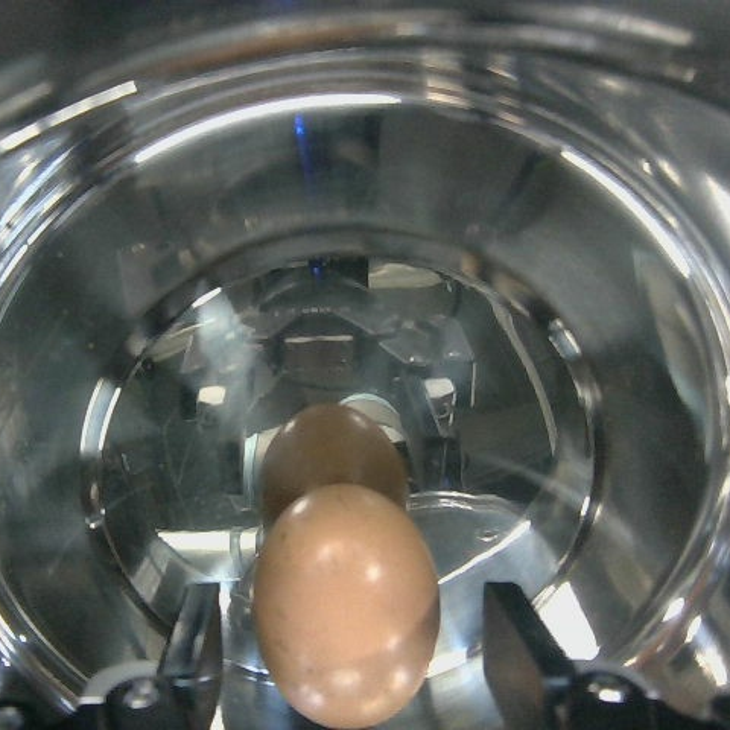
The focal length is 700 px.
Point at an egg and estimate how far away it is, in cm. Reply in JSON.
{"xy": [344, 596], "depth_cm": 13.3}
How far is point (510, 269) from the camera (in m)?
0.152
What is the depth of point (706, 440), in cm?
16.8
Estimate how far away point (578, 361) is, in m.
0.176
